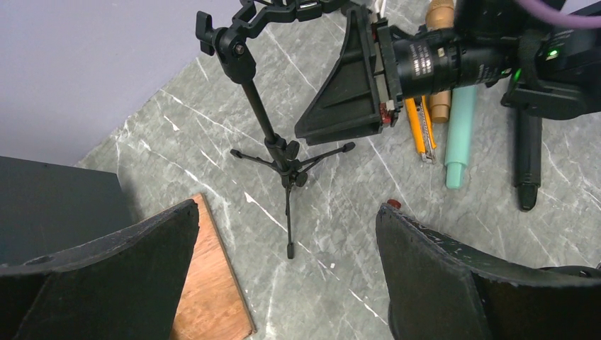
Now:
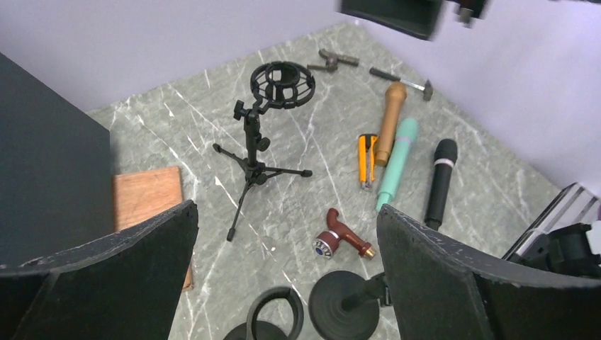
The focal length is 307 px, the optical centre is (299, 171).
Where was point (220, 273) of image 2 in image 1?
[281, 307]
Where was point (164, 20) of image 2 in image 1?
[124, 20]
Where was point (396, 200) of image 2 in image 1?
[470, 166]
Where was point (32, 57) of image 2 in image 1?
[0, 122]
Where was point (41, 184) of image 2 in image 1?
hidden
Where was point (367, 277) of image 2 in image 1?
hidden
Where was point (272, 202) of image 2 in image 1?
[317, 207]
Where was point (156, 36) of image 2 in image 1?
[124, 42]
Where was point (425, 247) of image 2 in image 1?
on the gripper
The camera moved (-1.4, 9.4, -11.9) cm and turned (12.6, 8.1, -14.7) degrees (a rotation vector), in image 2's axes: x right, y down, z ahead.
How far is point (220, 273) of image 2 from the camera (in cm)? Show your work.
In image 1: (281, 307)
Lens distortion: small
With the camera's turn undone = (281, 307) rotated by (-12.6, -8.1, 14.7) degrees = (182, 386)
Shift in y = 386 - 273 = 113 px
Pixels from centre = 386 - 171 = 215 px
Depth = (focal length * move down - pixels from centre * move ahead) / shift = (307 * 9.4 - 215 * (-11.9)) / 113 = (2885.8 - (-2558.5)) / 113 = 5444.3 / 113 = 48.2 cm
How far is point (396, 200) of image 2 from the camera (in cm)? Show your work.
In image 1: (470, 166)
Lens distortion: small
With the camera's turn undone = (470, 166) rotated by (-12.6, -8.1, 14.7) degrees = (409, 269)
Shift in y = 269 - 200 = 69 px
Pixels from centre = 269 - 171 = 98 px
Depth = (focal length * move down - pixels from centre * move ahead) / shift = (307 * 9.4 - 98 * (-11.9)) / 69 = (2885.8 - (-1166.2)) / 69 = 4052 / 69 = 58.7 cm
